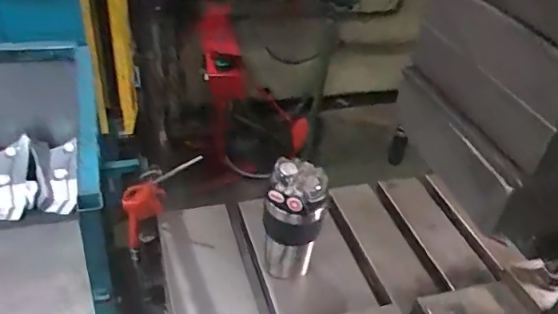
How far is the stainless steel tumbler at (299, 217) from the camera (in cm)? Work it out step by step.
Opposite edges: (307, 160), (276, 278)
Actual size ≈ 17.0 cm
Size in pixels = √((307 − 276)² + (278 − 160)²) = 122 px
Focal length ≈ 490 px
Distance = focal length × actual size / size in pixels = 490 × 17.0 / 122 = 68.3 cm
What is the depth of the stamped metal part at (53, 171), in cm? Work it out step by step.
Opposite edges: (45, 142), (52, 213)
Actual size ≈ 18.0 cm
Size in pixels = √((52 − 45)² + (213 − 142)²) = 71 px
Distance = focal length × actual size / size in pixels = 490 × 18.0 / 71 = 124.2 cm
